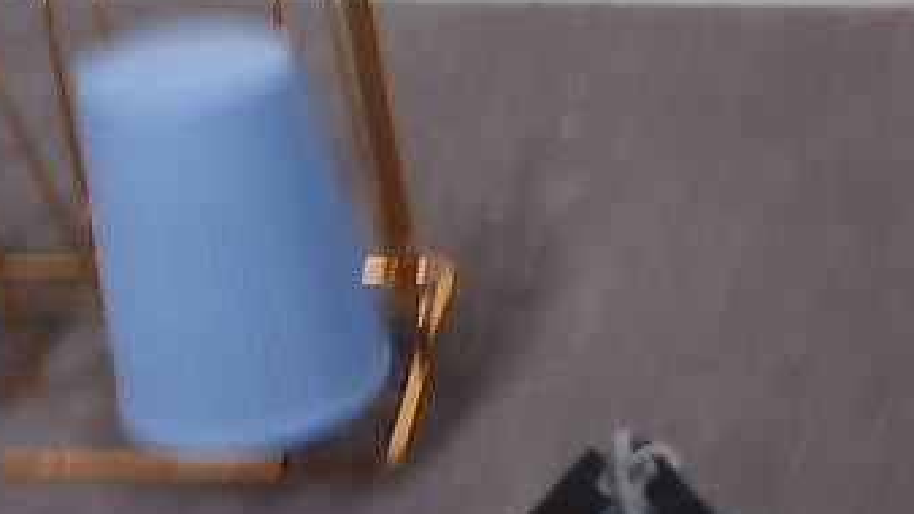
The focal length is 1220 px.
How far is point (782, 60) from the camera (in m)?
0.689
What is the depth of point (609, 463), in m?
0.123
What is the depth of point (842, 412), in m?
0.426
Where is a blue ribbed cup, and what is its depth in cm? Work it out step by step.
Location: (247, 339)
Endpoints: (202, 18), (263, 446)
Size in pixels = √((263 − 202)² + (446 − 18)²) = 432 px
Real size ≈ 12.4 cm
Depth = focal length × real size / size in pixels = 1220 × 12.4 / 432 = 35.0 cm
